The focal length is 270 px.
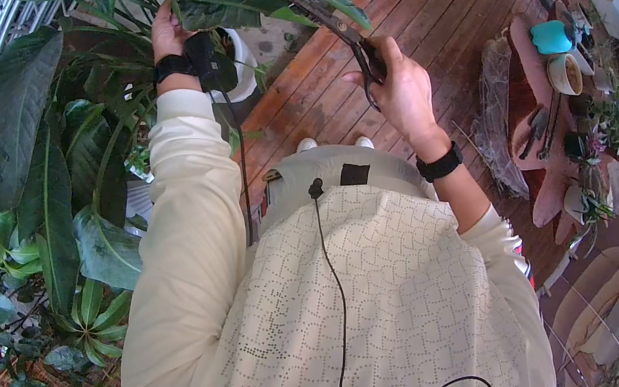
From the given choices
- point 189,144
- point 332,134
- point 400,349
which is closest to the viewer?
point 400,349

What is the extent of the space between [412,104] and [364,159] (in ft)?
0.381

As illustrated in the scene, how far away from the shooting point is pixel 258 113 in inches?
50.22

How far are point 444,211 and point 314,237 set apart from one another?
16.4 centimetres

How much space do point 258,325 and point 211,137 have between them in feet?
0.712

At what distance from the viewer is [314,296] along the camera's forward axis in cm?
19.5

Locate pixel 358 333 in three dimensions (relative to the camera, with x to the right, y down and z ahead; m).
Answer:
(0.040, 0.104, 0.181)

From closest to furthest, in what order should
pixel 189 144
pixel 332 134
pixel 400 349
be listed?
pixel 400 349 → pixel 189 144 → pixel 332 134

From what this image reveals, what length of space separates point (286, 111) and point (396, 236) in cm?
110.7

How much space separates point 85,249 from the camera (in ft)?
0.907

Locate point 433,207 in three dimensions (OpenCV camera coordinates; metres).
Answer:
(0.146, 0.015, 0.291)

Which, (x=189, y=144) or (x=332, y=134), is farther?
(x=332, y=134)

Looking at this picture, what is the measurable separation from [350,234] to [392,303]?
0.248ft

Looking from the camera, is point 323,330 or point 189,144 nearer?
point 323,330

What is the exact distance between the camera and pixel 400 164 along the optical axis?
0.375 meters

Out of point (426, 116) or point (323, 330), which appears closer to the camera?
point (323, 330)

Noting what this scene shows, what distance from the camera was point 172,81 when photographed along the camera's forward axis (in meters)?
0.301

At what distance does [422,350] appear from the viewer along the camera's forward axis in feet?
0.554

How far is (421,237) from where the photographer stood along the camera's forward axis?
0.281m

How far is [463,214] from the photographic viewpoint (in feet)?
0.970

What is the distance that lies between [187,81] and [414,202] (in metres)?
0.319

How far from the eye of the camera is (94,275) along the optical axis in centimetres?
30.7

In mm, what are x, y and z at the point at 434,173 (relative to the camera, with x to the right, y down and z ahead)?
(155, -25, 306)
